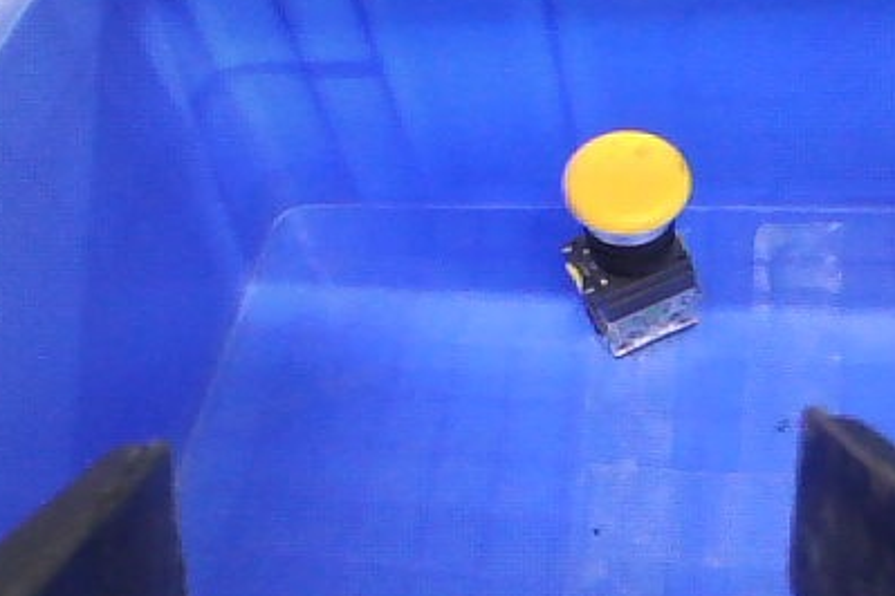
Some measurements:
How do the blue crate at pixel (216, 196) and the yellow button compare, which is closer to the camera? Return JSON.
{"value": "yellow button"}
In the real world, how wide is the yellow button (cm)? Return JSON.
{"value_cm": 3.6}
